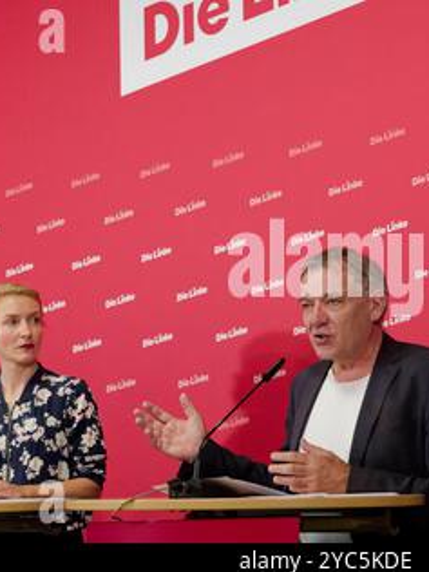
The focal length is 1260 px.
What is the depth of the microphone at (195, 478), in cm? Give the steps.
Edge pixels: (285, 358), (184, 497)
Actual size across the view: about 43.1 cm
Size in pixels = sqrt((285 - 184)^2 + (497 - 358)^2) = 172 px
Depth = focal length * actual size / size in pixels = 1260 * 43.1 / 172 = 315.7 cm
